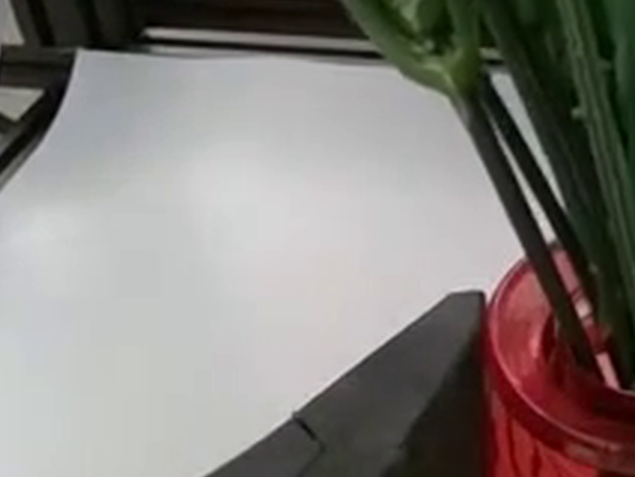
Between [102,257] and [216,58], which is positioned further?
[216,58]

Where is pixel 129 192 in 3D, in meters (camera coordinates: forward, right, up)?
(0.336, -0.058, 0.016)

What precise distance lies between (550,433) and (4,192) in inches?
11.08

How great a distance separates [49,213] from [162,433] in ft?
0.342

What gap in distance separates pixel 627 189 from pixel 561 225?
11 mm

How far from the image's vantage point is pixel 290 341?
0.275 meters

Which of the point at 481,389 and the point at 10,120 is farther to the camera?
the point at 10,120

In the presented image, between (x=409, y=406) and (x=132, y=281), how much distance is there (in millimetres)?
234

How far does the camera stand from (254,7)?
406 millimetres

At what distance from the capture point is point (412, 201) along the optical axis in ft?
1.022

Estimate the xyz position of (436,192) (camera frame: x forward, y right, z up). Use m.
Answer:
(0.314, 0.039, 0.015)

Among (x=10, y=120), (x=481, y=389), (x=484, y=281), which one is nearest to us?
(x=481, y=389)

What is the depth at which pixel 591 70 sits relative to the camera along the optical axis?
0.238ft

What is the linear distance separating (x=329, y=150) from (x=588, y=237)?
10.12 inches

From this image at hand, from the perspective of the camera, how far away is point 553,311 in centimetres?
9.4

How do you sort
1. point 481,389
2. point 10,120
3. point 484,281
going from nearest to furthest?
point 481,389, point 484,281, point 10,120

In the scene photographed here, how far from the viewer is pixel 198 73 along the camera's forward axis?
1.261ft

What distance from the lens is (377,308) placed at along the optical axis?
0.279 metres

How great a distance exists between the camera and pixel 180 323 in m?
0.287

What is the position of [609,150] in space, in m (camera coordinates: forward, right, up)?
(0.076, 0.024, 0.007)

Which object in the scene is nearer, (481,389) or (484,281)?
(481,389)

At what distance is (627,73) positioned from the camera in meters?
0.072

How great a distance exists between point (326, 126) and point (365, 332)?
10.2cm
